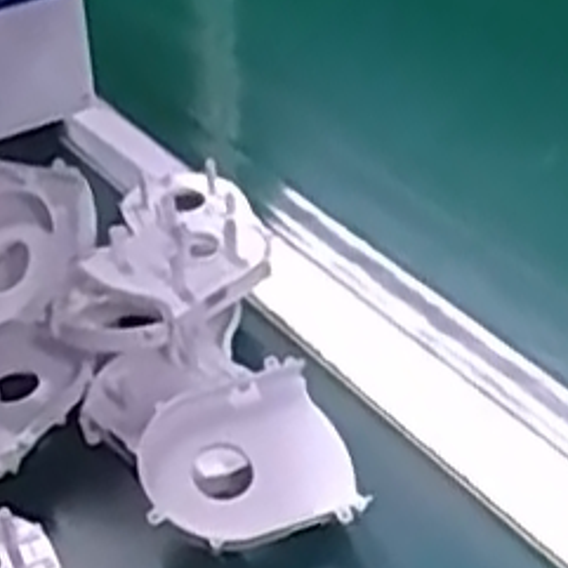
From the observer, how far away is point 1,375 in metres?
0.577

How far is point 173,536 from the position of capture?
0.513m

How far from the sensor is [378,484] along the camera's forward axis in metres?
0.528

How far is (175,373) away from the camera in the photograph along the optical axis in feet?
1.909

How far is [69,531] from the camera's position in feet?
1.774

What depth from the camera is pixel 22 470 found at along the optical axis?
541 millimetres

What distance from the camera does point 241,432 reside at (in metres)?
0.536

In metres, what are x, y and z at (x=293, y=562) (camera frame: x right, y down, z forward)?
(0.003, 0.102, 0.508)

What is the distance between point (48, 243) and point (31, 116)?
0.658 ft

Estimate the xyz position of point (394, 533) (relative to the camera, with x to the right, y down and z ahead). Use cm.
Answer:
(4.1, 9.2, 51.2)

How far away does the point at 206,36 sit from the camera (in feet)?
4.706

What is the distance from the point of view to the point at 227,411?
1.762ft

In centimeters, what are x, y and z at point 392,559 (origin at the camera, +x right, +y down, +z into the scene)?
(3.9, 10.0, 50.3)
